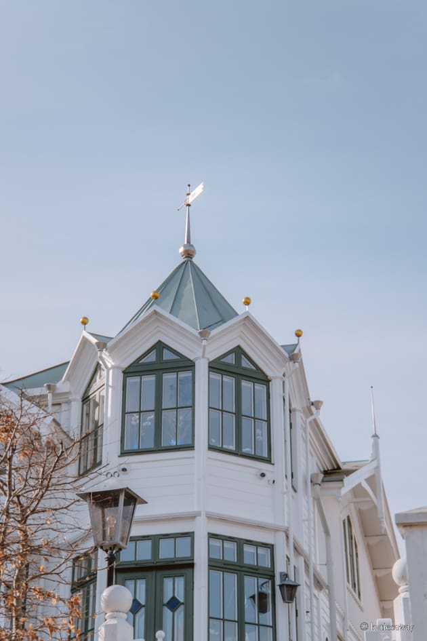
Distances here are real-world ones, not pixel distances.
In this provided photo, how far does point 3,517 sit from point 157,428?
3184mm

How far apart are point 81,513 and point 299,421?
4353 mm

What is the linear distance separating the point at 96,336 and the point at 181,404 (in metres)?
2.33

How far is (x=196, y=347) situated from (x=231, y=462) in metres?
2.07

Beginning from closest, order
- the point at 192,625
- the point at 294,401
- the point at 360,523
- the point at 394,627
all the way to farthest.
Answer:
1. the point at 394,627
2. the point at 192,625
3. the point at 294,401
4. the point at 360,523

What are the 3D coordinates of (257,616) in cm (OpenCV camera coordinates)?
(71, 479, 1869)

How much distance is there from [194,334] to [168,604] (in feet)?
15.1

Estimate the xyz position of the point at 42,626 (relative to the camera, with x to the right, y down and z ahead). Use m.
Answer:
(-1.81, 3.23, 12.19)

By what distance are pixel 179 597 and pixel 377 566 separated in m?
13.3

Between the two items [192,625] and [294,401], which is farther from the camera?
[294,401]

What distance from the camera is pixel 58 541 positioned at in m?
20.1

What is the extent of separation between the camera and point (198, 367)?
19.9 metres

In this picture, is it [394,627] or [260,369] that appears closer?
[394,627]

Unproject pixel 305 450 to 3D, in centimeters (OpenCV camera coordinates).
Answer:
(176, 248, 2208)

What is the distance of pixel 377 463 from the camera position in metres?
25.3

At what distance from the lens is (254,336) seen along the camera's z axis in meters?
20.6

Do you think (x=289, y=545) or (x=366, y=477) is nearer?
(x=289, y=545)

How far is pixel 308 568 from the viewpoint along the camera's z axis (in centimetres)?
2097

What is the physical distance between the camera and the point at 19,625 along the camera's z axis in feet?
40.6

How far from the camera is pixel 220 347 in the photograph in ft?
66.6

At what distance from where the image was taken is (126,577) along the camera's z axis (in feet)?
61.1

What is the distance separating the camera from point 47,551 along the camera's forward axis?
1597cm

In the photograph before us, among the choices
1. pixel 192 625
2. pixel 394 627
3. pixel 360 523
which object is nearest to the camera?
pixel 394 627
